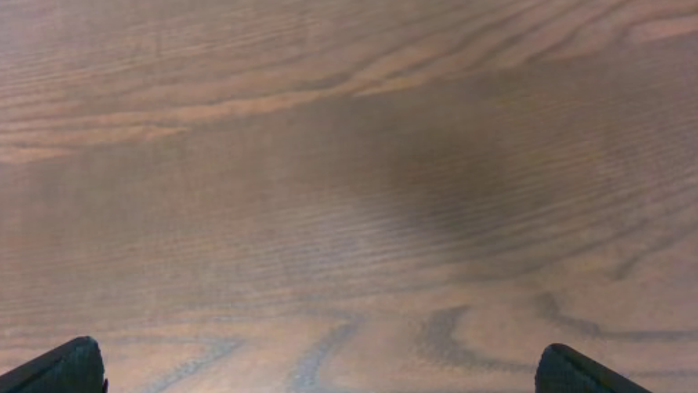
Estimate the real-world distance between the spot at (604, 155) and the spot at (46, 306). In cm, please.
Around 43.4 cm
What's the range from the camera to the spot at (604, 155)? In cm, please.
Around 34.0 cm
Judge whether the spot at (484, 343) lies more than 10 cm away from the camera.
Yep
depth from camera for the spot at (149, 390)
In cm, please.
Around 29.8 cm
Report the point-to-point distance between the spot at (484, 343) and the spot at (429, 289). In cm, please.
Around 4.9 cm
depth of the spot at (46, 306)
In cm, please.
Around 32.4 cm
